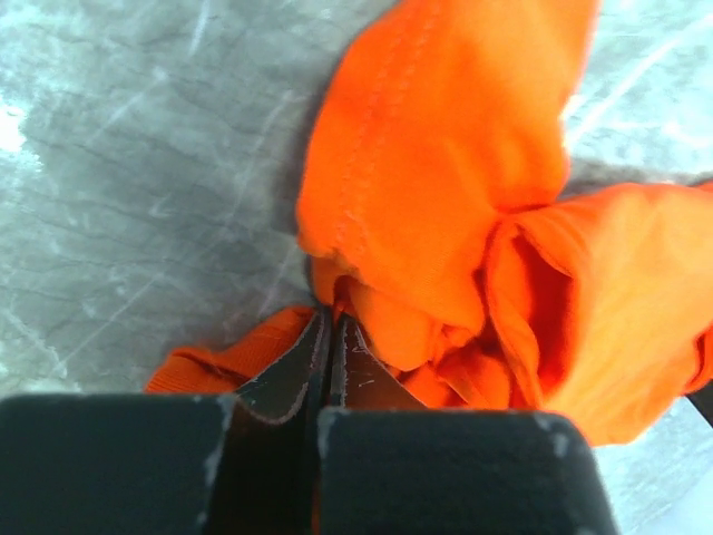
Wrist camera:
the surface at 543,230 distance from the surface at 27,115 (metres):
0.129
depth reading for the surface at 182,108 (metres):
0.106
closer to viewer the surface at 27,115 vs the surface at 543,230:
surface at 27,115
